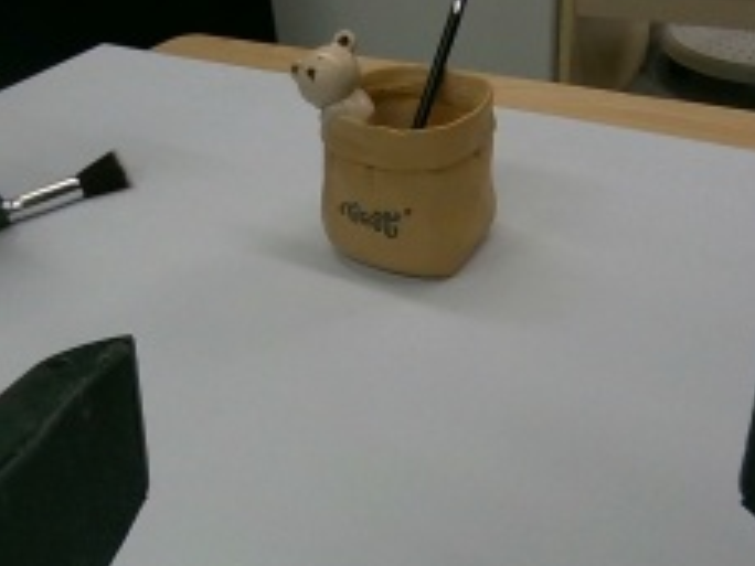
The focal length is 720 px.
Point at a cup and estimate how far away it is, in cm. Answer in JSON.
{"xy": [408, 177], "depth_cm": 30.4}
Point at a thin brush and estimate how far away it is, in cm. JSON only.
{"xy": [100, 180], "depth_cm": 43.8}
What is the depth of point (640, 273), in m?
0.329
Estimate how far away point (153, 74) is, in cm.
59.9
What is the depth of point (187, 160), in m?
0.465
